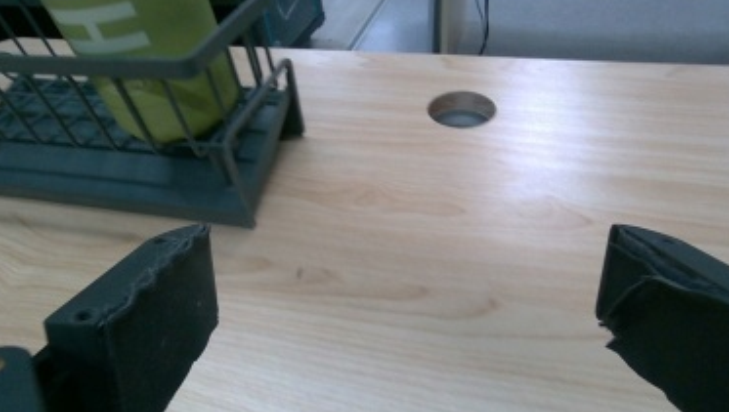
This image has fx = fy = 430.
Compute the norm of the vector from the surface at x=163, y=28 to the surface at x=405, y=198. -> Taking depth into account, the surface at x=163, y=28 and the surface at x=405, y=198 are 0.151 meters apart.
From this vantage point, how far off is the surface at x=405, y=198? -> Along the camera's viewing axis, the surface at x=405, y=198 is 0.255 meters out.
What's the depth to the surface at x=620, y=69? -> The range from the camera to the surface at x=620, y=69 is 0.335 meters.
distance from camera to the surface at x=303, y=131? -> The surface at x=303, y=131 appears at a camera distance of 0.309 meters.
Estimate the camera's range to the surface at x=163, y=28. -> Seen from the camera, the surface at x=163, y=28 lies at a depth of 0.193 meters.
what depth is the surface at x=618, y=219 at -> The distance from the camera to the surface at x=618, y=219 is 0.227 meters.
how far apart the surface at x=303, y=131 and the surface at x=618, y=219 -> The actual distance between the surface at x=303, y=131 and the surface at x=618, y=219 is close to 0.208 meters.
